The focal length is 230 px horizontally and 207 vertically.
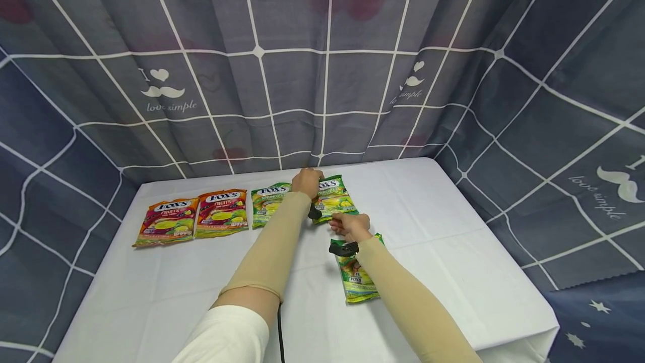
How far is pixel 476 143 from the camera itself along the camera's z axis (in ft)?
2.209

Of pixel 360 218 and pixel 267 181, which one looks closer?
pixel 360 218

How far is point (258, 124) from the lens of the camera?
2.076 ft

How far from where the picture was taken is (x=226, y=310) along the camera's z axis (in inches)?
10.35

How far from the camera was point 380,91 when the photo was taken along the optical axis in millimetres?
597

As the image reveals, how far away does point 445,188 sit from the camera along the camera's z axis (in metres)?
0.770

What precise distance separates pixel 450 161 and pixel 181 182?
92.7 cm

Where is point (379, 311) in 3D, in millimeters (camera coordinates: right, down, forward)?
(115, 308, 496)

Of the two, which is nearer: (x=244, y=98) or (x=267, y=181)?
(x=244, y=98)

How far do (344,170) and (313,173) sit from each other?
20.2 centimetres

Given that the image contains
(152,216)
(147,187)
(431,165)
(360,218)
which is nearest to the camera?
(360,218)

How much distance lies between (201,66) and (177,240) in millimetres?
457

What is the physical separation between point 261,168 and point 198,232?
0.954 feet

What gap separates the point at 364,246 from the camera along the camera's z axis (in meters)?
0.485

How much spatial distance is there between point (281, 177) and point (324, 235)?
0.281 metres

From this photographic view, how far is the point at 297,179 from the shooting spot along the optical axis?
63.7 centimetres

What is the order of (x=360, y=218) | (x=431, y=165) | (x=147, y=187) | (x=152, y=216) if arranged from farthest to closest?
(x=431, y=165)
(x=147, y=187)
(x=152, y=216)
(x=360, y=218)

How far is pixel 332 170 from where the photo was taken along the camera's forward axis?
32.25 inches

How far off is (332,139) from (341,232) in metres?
0.303

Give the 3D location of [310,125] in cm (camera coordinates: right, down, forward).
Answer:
(-4.3, -17.6, 66.7)

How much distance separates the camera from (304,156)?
0.773 m

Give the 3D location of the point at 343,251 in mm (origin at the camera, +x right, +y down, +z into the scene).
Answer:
(38, 161, 480)

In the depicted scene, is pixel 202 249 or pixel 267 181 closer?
pixel 202 249
